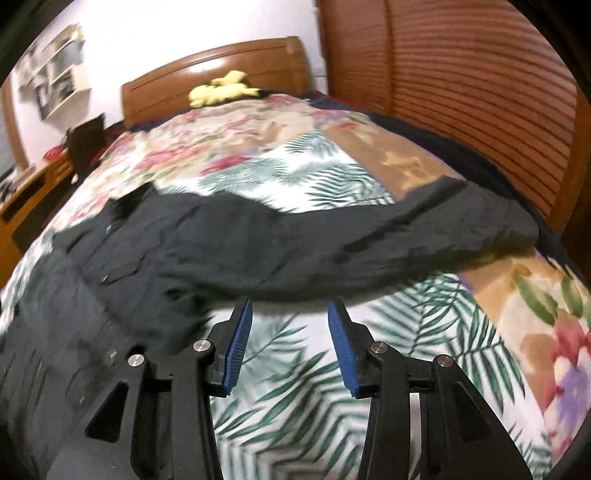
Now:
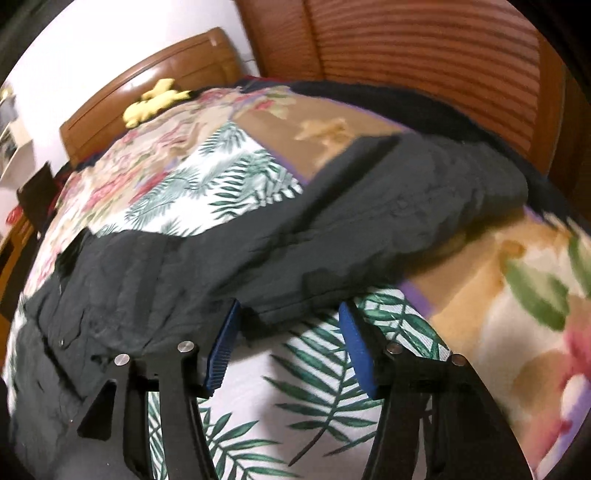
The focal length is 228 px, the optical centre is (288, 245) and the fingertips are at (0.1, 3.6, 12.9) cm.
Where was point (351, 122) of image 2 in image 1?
[424, 162]
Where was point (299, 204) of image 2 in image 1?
[401, 209]
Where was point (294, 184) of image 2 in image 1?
[387, 196]
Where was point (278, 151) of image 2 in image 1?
[369, 168]
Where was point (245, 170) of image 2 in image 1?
[341, 176]
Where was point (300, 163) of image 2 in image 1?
[388, 183]
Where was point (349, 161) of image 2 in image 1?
[437, 190]
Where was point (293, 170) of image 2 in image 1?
[384, 186]
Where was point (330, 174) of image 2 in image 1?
[422, 195]
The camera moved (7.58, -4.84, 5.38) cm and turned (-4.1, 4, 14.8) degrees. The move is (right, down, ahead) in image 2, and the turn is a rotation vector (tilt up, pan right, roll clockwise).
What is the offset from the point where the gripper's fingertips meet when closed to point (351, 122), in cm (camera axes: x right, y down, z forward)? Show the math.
In image 1: (424, 162)
Lens distortion: too large to triangulate
Depth by eye: about 24.5 cm
Right of the camera: about 7.7 cm
Down from the camera: about -15.3 cm
From the fingertips = (right, down, depth) - fingertips = (7.7, -15.3, 24.5) - (0.1, 3.6, 12.9) = (7.6, -18.9, 11.6) cm
Is that point where the fingertips would close? no
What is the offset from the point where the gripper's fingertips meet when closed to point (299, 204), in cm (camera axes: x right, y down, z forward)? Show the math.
In image 1: (401, 209)
Lens distortion: too large to triangulate
Depth by eye: about 14.3 cm
Right of the camera = (x - centre x) * depth / focal length = (299 - 288) * 14.3 / 228 = 0.7 cm
Down from the camera = (y - centre y) * depth / focal length = (204 - 245) * 14.3 / 228 = -2.6 cm
From the fingertips = (right, down, depth) - fingertips = (0.7, -2.6, 14.3) - (0.1, 3.6, 12.9) = (0.6, -6.2, 1.4) cm
Is that point where the fingertips would close? no
